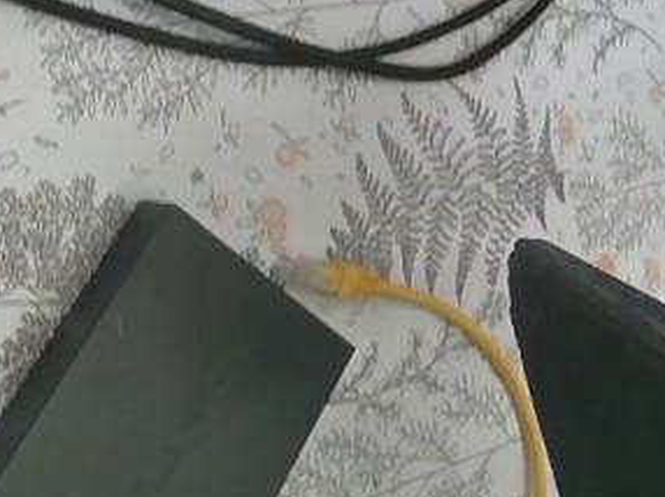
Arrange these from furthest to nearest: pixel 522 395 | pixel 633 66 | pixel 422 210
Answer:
pixel 633 66, pixel 522 395, pixel 422 210

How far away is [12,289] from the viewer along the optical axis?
11.76 inches

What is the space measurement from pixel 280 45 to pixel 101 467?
16.4cm

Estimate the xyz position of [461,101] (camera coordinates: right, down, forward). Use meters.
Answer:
(0.059, -0.068, 0.419)

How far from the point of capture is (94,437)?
0.295 m

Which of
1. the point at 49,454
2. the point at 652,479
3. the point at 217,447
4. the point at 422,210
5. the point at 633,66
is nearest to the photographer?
the point at 652,479

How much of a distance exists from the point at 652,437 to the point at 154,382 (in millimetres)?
225

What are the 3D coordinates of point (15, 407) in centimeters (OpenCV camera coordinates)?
(-10.3, 5.2, 29.6)

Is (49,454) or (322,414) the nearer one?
(49,454)

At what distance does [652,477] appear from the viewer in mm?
104

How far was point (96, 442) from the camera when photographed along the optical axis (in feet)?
0.970

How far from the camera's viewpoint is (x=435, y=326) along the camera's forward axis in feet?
1.379

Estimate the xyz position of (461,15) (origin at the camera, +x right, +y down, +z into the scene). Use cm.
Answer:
(5.8, -10.6, 41.1)

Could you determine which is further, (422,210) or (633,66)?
(633,66)

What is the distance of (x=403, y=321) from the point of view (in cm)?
40.8

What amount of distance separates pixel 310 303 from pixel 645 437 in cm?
27.4

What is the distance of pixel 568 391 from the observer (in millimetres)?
129

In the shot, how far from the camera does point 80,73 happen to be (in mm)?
305

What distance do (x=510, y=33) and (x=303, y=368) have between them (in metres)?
0.192

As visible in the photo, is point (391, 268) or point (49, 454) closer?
point (49, 454)

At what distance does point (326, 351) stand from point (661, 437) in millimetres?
252

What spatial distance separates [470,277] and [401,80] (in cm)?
9.9

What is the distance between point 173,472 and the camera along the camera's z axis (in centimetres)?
31.5
